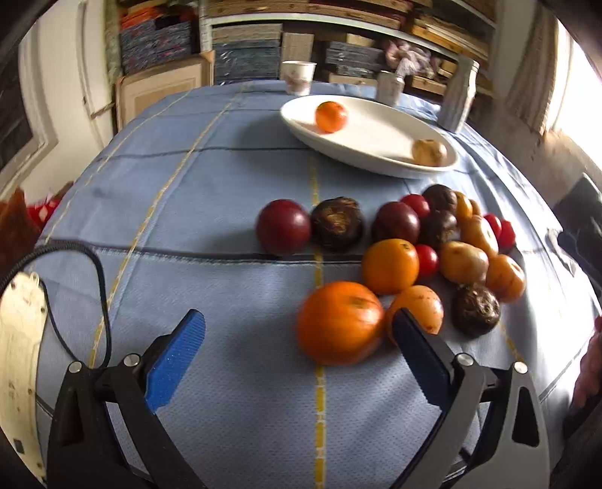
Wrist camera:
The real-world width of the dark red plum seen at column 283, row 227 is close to 4 cm.
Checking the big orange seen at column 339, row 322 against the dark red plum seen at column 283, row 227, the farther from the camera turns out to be the dark red plum.
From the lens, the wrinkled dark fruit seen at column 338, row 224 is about 16 cm away.
